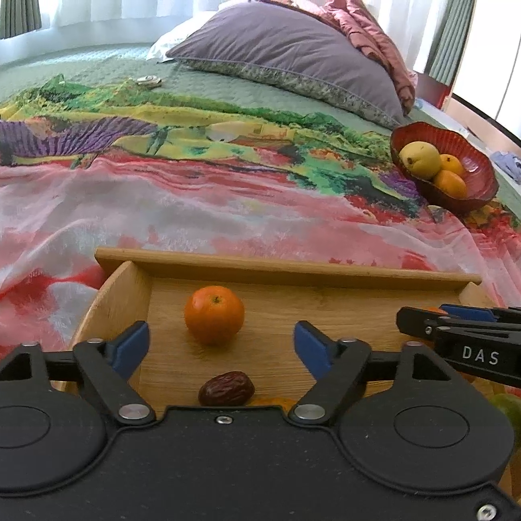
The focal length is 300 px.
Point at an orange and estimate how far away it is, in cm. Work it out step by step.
Position in the image: (215, 314)
Opposite edges: (192, 335), (234, 293)
Apparent span = √((234 − 192)² + (335 − 293)²) = 59 px
Actual span ≈ 3.5 cm
Depth = focal length × actual span ÷ apparent span = 300 × 3.5 ÷ 59 = 17.8 cm
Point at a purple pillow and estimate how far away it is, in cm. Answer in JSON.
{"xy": [277, 46], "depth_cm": 63.3}
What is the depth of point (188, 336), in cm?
18.2
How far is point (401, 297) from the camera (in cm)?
22.4
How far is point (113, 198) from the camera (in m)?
0.26
